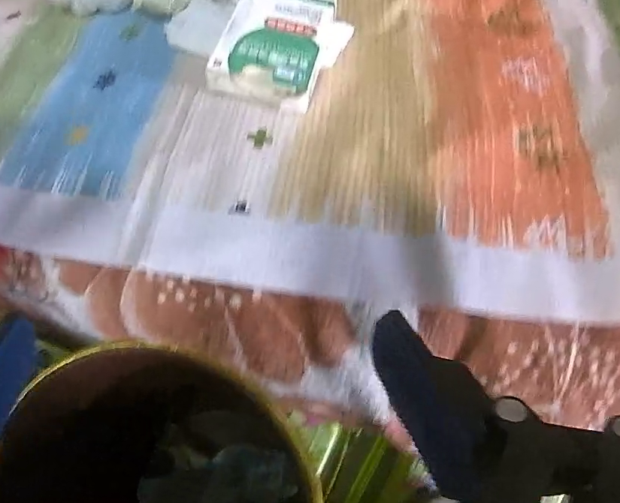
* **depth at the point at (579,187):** 0.266 metres.
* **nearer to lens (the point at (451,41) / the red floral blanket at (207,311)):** The red floral blanket at (207,311).
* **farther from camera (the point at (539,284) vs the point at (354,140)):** The point at (354,140).
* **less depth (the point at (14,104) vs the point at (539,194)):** The point at (539,194).
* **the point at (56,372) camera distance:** 0.291 metres.
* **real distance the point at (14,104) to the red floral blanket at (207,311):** 0.264 metres.
